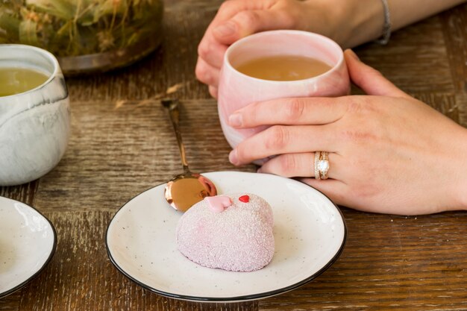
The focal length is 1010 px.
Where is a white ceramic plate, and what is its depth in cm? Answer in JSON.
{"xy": [193, 281], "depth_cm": 59.6}
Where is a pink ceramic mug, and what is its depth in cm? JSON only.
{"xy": [271, 89], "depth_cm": 68.3}
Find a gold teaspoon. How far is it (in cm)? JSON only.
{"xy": [185, 180], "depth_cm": 67.9}
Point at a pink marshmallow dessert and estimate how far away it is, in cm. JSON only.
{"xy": [228, 233], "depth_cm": 59.8}
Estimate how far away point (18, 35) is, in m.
0.772
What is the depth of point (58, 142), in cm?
70.1
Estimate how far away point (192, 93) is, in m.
0.825
